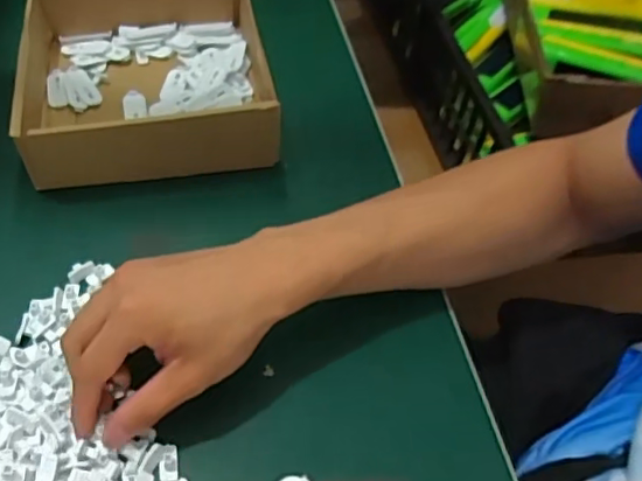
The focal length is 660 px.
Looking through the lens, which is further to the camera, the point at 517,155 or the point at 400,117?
the point at 400,117

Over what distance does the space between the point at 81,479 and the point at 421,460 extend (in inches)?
7.48

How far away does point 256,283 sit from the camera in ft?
1.206

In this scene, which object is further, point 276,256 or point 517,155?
point 517,155

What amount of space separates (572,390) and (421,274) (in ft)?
0.496

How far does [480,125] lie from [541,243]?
1.162 feet

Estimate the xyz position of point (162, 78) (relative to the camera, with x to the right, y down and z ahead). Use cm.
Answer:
(-14.9, -15.2, 58.7)

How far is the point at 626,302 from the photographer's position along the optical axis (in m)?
1.153

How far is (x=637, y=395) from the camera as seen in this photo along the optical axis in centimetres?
49.7

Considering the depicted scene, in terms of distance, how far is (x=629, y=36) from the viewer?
29.44 inches

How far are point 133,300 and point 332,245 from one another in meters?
0.122

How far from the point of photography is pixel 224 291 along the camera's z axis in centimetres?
35.9

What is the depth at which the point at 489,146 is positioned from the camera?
0.794 meters

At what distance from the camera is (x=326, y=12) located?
721 millimetres

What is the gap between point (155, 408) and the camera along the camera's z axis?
357 millimetres

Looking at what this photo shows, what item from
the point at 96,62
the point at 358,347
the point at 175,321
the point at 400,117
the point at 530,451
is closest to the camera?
the point at 175,321

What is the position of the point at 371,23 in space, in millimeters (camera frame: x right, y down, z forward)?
(71, -343, 1045)

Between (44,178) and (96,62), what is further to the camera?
(96,62)

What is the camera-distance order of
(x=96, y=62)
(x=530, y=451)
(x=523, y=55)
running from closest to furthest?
1. (x=530, y=451)
2. (x=96, y=62)
3. (x=523, y=55)

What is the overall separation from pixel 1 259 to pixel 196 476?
22.9 cm

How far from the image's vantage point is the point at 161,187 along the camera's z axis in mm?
501

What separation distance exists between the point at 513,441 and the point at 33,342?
1.090 ft

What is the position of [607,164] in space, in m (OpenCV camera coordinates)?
(0.172, -0.051, 0.456)
